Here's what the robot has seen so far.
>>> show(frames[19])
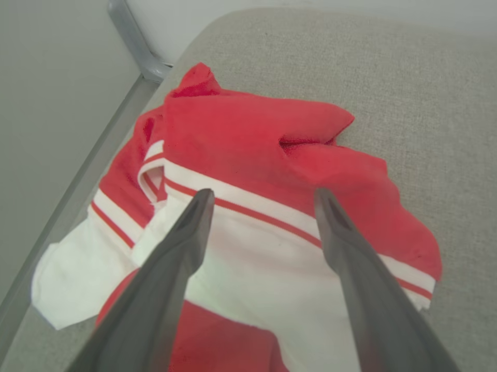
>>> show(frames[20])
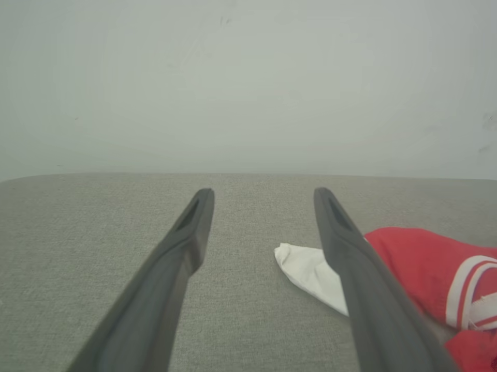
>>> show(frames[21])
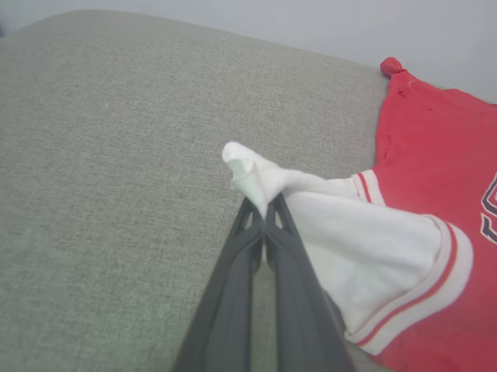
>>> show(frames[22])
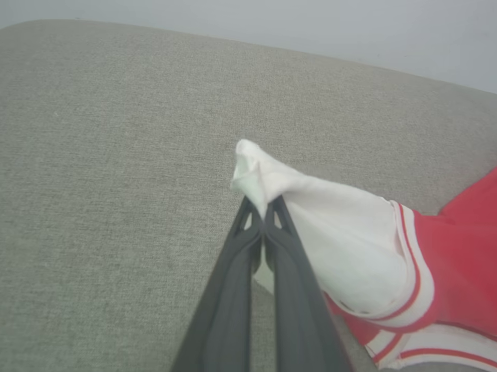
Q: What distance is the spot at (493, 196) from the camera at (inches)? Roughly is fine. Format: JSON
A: {"estimate_in": 9}
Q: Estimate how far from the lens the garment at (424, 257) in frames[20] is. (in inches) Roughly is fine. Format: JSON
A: {"estimate_in": 9}
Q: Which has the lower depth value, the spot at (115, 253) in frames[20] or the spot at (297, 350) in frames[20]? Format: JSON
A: {"estimate": "spot at (297, 350) in frames[20]"}
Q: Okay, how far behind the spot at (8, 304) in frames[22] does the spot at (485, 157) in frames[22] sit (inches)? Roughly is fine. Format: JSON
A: {"estimate_in": 5}
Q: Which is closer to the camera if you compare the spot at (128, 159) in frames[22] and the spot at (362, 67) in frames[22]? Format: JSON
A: {"estimate": "spot at (128, 159) in frames[22]"}
